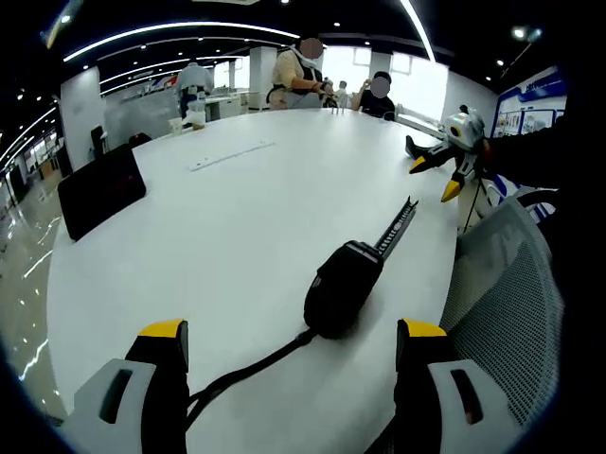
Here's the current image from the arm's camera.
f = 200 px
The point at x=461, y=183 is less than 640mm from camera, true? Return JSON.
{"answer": true}
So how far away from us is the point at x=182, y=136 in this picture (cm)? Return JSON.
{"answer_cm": 72.7}
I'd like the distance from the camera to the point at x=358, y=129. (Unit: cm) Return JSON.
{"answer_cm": 94.8}
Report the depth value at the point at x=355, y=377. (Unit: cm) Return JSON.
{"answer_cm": 14.7}
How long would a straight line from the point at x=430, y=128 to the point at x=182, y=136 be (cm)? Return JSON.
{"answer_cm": 332.5}
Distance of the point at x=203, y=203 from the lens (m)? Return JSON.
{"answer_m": 0.342}
